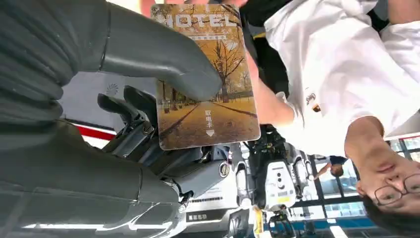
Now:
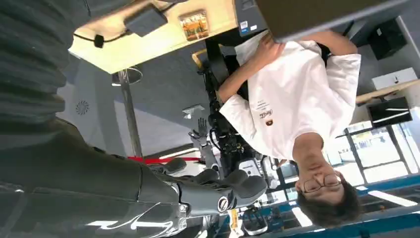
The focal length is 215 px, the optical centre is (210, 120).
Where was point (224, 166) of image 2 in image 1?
[252, 166]
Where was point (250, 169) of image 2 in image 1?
[281, 171]
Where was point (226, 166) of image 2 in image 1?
[254, 166]
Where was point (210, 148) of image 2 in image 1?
[238, 145]
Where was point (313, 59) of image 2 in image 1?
[358, 29]
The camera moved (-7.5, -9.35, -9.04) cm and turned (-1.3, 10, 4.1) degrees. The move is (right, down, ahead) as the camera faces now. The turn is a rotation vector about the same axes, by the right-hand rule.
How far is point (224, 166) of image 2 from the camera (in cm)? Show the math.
Match in image 1: (252, 166)
Lens distortion: small
Corrected for the turn = (252, 166) rotated by (1.3, -10, -4.1) degrees = (217, 158)
Disparity in y = 158 - 166 = -8 px, too small to triangulate
Depth by eye ≈ 207.1 cm
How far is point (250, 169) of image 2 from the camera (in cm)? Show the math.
Match in image 1: (281, 171)
Lens distortion: small
Corrected for the turn = (281, 171) rotated by (1.3, -10, -4.1) degrees = (244, 160)
Disparity in y = 160 - 169 = -9 px, too small to triangulate
Depth by eye ≈ 199.5 cm
